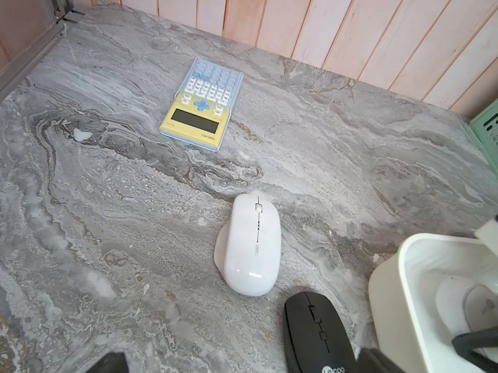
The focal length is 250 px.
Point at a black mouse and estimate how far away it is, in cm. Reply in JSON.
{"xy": [318, 352], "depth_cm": 20.8}
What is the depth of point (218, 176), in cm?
30.8
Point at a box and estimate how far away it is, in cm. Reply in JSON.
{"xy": [391, 283], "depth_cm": 22.9}
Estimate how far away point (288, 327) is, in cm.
22.4
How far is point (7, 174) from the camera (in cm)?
25.3
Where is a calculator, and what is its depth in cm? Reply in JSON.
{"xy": [203, 103], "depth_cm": 34.0}
